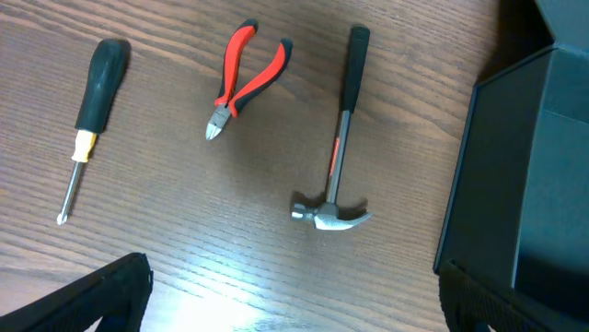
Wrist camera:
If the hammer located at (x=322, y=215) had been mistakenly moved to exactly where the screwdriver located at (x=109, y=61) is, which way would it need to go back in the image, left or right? right
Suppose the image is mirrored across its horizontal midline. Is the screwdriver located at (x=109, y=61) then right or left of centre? left
